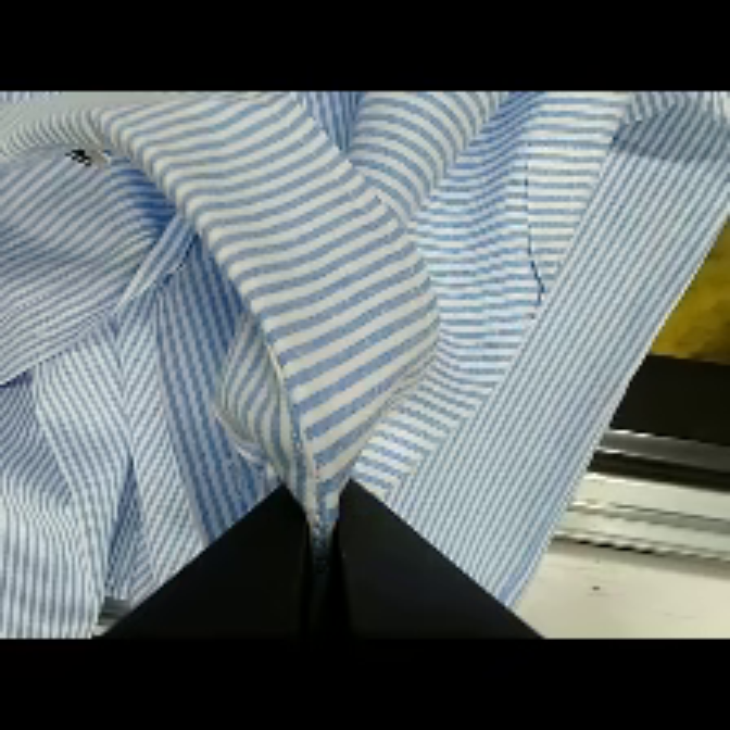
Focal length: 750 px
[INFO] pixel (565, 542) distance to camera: 0.433 metres
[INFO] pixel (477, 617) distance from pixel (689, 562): 0.339 metres
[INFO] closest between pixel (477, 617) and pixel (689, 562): pixel (477, 617)
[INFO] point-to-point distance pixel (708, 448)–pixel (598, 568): 0.091 metres
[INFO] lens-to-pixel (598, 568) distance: 0.435 metres
